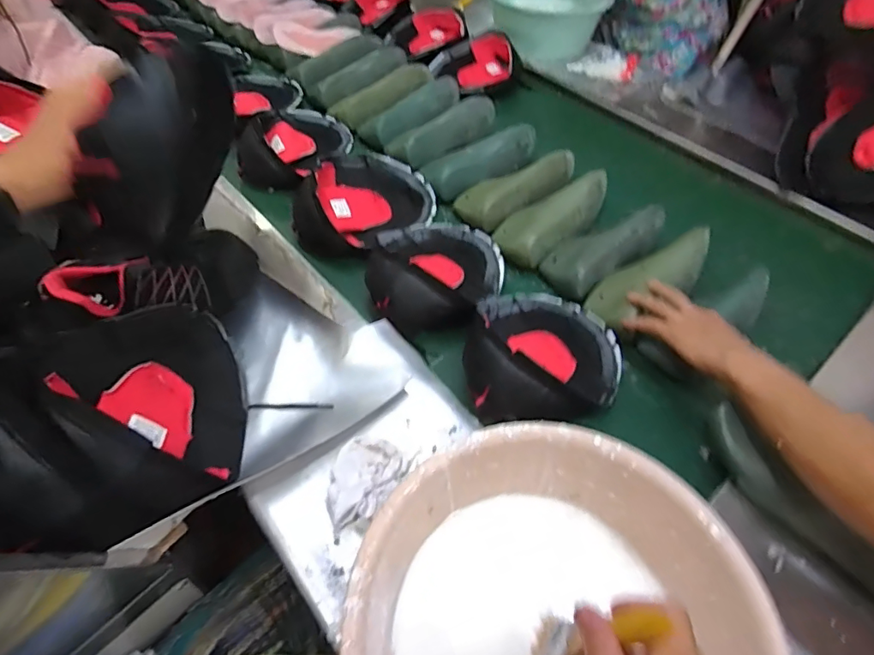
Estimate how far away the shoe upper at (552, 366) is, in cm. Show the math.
Edges: (462, 358), (622, 358)
Physical size ≈ 20.6 cm
Size in pixels = 622 - 462 = 160 px
Focal length ≈ 510 px
Depth = focal length × physical size / size in pixels = 510 × 20.6 / 160 = 65.7 cm
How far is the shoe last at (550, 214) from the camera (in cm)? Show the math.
Edges: (503, 254), (607, 176)
Physical size ≈ 21.9 cm
Size in pixels = √((607 - 503)² + (254 - 176)²) = 130 px
Depth = focal length × physical size / size in pixels = 510 × 21.9 / 130 = 85.9 cm
